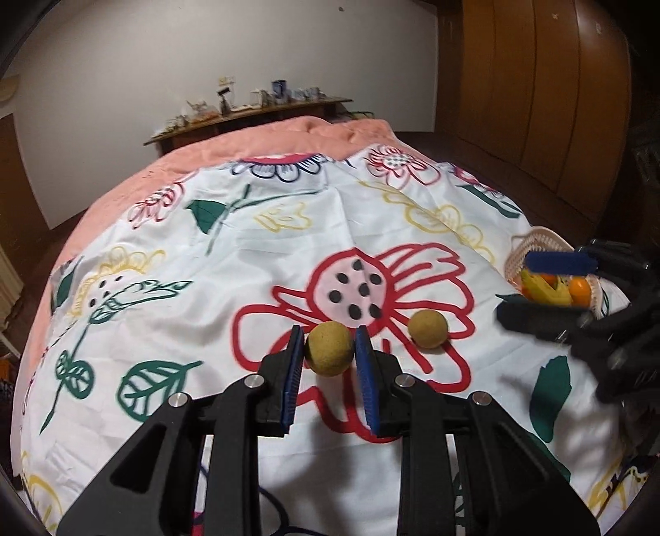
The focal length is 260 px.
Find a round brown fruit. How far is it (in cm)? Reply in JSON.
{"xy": [329, 349], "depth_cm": 11.2}
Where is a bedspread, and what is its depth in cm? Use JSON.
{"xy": [289, 248], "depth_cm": 24.4}
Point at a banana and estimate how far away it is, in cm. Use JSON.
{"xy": [540, 289], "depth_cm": 22.5}
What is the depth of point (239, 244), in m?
0.238
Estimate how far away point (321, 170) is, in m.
0.454
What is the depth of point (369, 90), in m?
2.406
